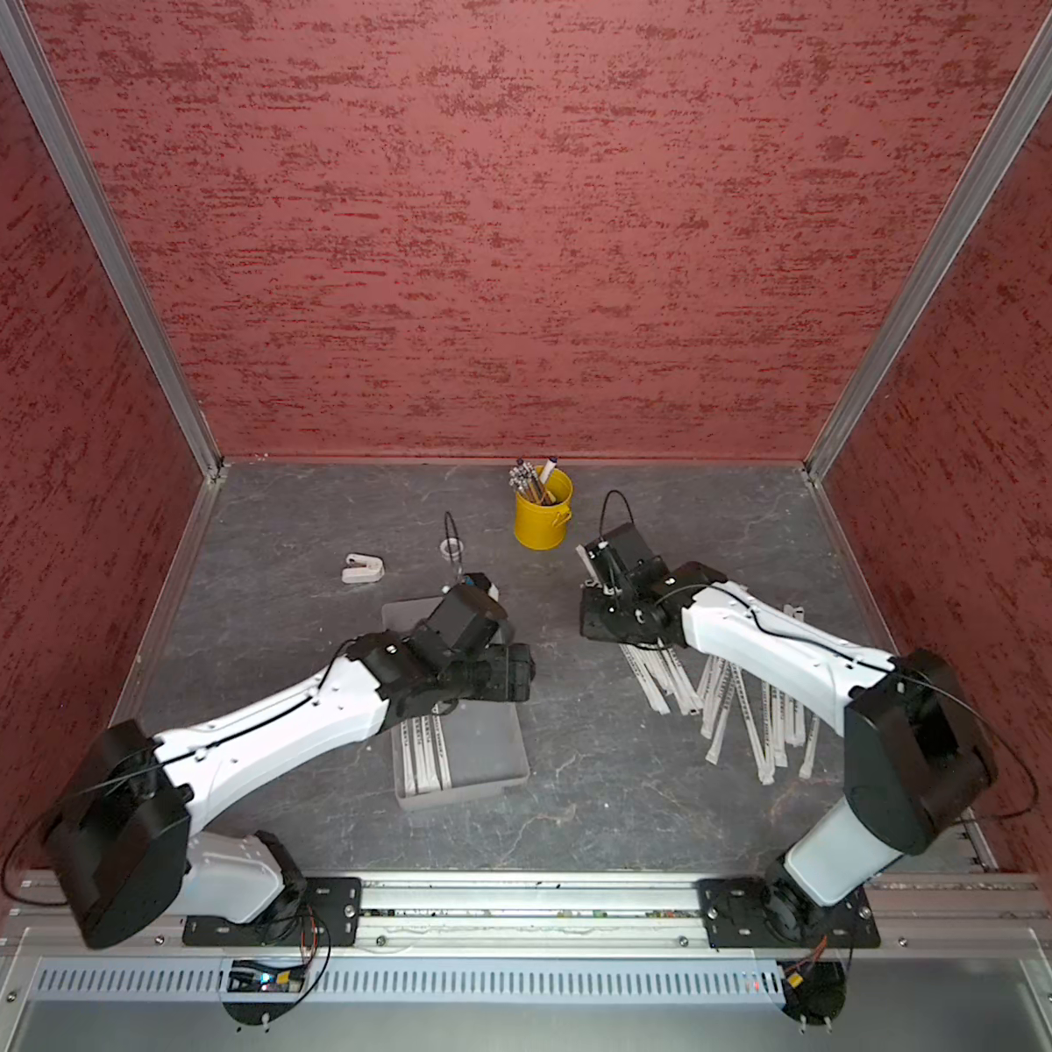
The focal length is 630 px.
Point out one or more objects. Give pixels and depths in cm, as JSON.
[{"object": "white plastic clip", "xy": [359, 567], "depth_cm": 105.7}, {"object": "aluminium base rail", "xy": [457, 913], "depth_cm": 77.0}, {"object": "yellow metal cup", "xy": [539, 525], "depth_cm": 105.3}, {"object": "perforated cable duct", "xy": [55, 982], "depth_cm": 71.3}]
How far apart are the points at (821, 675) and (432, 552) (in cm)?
69.7
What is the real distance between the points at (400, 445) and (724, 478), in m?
0.631
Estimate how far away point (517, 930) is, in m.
0.746
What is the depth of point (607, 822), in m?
0.828
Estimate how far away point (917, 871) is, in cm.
79.9
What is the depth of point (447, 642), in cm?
62.0
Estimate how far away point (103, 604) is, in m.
0.936
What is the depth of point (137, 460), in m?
1.021
